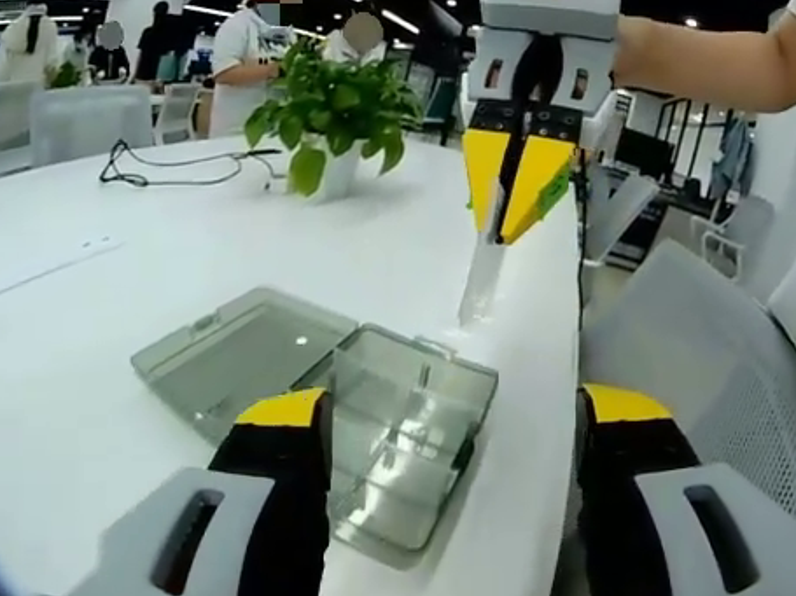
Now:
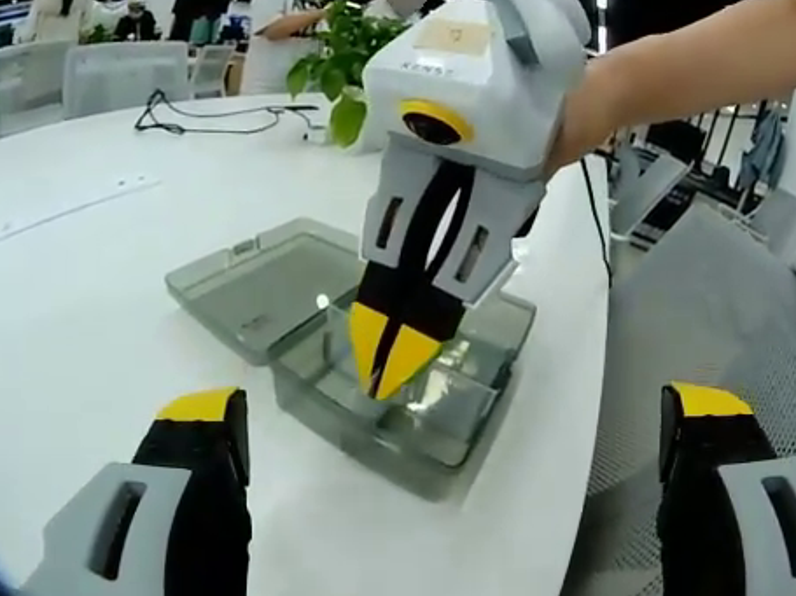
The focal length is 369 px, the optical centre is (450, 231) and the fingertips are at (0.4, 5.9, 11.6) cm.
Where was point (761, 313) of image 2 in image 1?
[736, 361]
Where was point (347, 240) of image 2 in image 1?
[306, 309]
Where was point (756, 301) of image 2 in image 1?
[731, 349]
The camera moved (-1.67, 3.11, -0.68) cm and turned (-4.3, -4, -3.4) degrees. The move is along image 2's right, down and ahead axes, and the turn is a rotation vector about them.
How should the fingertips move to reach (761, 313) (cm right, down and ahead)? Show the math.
Same point in image 1: (736, 361)
Lens distortion: too large to triangulate
Depth by eye ~ 20.4 cm
Right of the camera ~ 24.0 cm
Down from the camera ~ 6.4 cm
From the fingertips = (right, down, depth) - fingertips = (24.0, 6.4, 20.4) - (0.4, 5.9, 11.6) = (23.6, 0.5, 8.8) cm
Between the fingers? no
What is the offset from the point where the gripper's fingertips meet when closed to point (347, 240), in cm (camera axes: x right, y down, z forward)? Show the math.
Same point in image 1: (306, 309)
Lens distortion: too large to triangulate
Depth by eye ~ 32.7 cm
Right of the camera ~ -9.4 cm
Down from the camera ~ 0.8 cm
From the fingertips = (right, down, depth) - fingertips = (-9.4, 0.8, 32.7) - (0.4, 5.9, 11.6) = (-9.8, -5.1, 21.1) cm
Between the fingers? no
